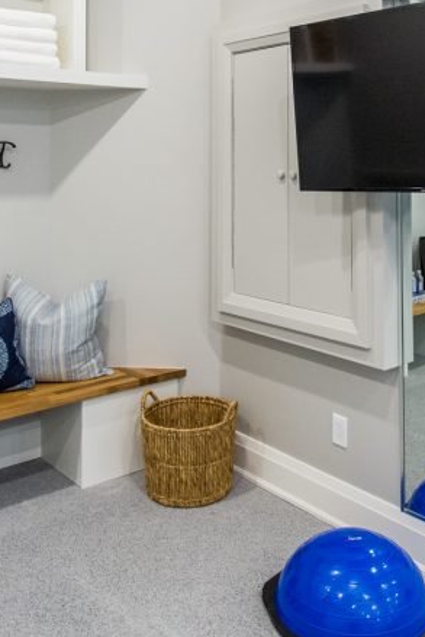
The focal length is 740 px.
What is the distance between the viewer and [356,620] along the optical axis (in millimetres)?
2241

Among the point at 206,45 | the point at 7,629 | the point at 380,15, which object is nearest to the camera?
the point at 380,15

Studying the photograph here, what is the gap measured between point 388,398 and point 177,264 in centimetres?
118

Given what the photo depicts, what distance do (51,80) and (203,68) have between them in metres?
0.71

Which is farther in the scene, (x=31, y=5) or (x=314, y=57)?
(x=31, y=5)

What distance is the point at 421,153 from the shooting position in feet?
7.00

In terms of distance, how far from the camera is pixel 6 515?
3214 millimetres

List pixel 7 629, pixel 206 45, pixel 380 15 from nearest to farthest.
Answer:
pixel 380 15, pixel 7 629, pixel 206 45

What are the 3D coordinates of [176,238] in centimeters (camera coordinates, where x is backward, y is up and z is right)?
(-341, 38, -16)

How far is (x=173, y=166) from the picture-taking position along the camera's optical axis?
3339 mm

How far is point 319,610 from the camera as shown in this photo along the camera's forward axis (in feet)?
7.51

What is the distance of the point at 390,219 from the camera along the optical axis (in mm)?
2538

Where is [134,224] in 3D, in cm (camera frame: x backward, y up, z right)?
(-344, 45, -36)

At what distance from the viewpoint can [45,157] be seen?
360 cm

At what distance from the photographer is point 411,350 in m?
2.62

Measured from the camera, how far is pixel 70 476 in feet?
11.5

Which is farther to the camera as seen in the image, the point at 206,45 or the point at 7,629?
the point at 206,45

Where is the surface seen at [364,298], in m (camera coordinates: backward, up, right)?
(-2.62, 0.08, 0.54)

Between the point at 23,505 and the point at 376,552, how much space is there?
1.57 meters

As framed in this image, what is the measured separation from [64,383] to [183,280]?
67 centimetres

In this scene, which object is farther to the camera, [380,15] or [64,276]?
[64,276]

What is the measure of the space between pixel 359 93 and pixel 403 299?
763 mm

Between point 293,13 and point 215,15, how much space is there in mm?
666
